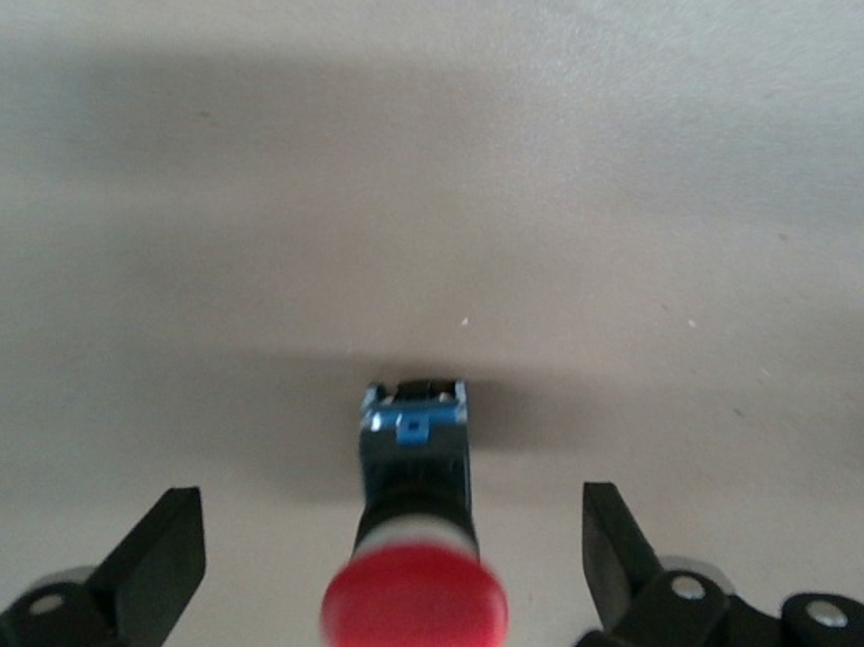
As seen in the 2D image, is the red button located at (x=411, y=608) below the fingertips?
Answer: yes
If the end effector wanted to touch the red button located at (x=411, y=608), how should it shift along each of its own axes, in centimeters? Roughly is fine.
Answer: right 1 cm; down 0 cm; back 4 cm
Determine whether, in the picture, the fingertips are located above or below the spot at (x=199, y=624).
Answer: above
